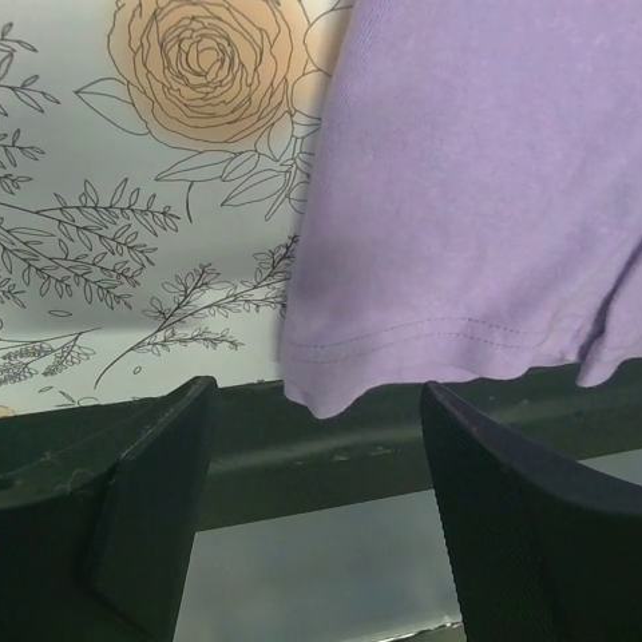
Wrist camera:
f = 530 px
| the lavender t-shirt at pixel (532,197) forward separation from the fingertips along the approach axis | 48 mm |
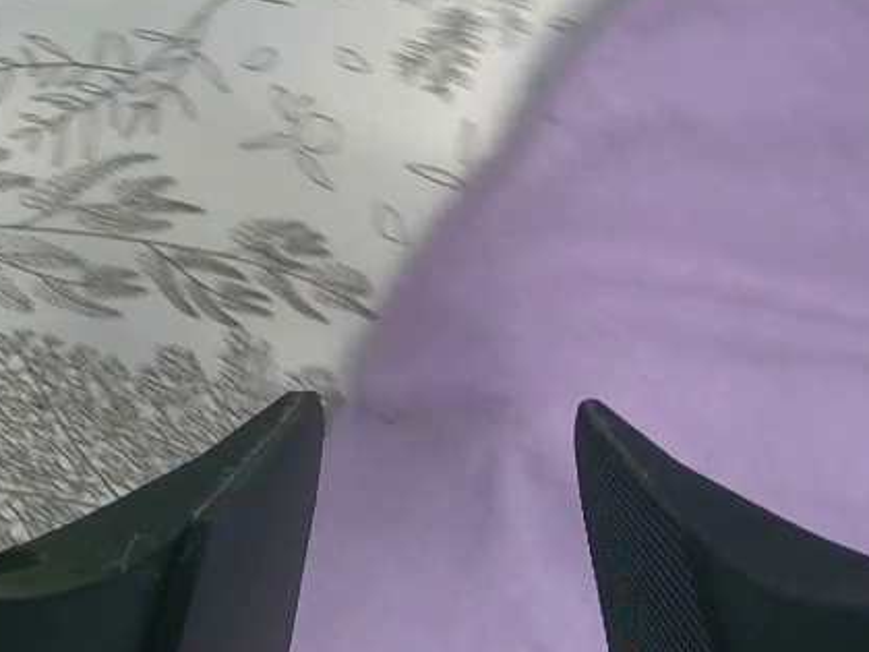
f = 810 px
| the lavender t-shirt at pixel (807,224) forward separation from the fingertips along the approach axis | 51 mm |
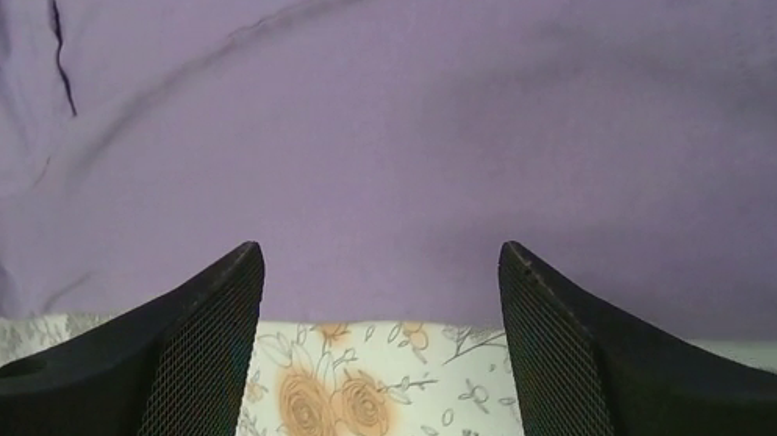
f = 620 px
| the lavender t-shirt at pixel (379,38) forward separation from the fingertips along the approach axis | 102 mm |
